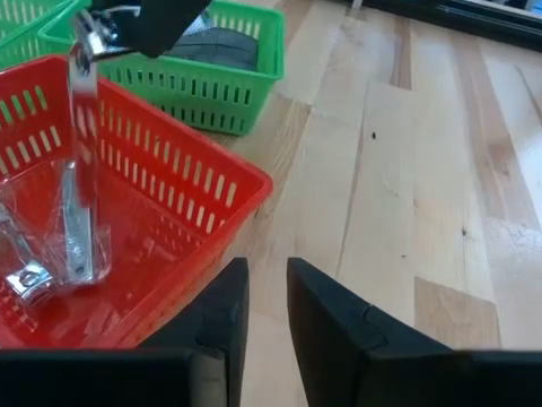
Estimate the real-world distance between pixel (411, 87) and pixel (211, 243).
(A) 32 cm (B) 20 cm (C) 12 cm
(A)
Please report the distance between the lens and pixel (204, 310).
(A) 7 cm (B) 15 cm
(A)
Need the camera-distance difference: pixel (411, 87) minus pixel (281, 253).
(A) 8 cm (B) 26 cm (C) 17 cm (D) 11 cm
(C)
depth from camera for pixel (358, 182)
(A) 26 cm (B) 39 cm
(A)
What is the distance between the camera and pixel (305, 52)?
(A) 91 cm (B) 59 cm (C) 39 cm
(C)
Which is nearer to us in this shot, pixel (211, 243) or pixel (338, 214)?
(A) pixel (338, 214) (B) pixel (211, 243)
(B)
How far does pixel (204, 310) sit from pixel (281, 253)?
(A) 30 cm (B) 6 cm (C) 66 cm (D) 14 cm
(D)
